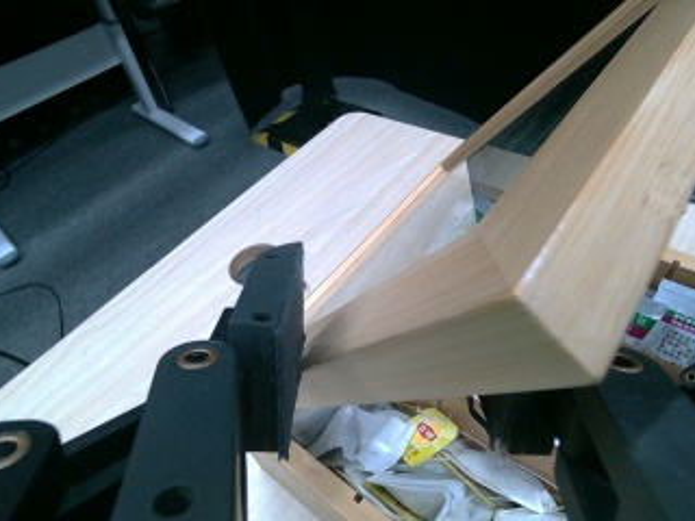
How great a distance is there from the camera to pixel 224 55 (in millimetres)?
1636

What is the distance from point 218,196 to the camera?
157.6cm

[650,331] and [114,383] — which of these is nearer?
[650,331]

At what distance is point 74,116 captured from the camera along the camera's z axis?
2122 millimetres

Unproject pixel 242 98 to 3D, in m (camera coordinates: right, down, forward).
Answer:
(-0.393, -0.602, 1.745)

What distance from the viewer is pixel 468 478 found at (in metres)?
0.223

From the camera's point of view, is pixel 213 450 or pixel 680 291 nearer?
pixel 213 450

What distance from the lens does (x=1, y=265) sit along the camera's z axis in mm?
1479

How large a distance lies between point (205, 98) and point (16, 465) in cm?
222.8

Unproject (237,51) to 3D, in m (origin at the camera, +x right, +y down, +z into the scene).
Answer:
(-0.379, -0.722, 1.613)

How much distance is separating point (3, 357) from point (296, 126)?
1.177 metres

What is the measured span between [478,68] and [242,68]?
0.855 m

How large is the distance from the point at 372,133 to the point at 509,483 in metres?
0.406

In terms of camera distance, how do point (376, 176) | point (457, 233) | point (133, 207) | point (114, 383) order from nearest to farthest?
point (457, 233) → point (114, 383) → point (376, 176) → point (133, 207)

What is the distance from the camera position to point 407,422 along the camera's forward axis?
0.254m

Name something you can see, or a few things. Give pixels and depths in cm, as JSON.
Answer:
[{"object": "lid", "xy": [574, 250], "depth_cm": 5.4}]

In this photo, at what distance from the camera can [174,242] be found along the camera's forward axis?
144.5cm

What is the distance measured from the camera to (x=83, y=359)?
0.374m
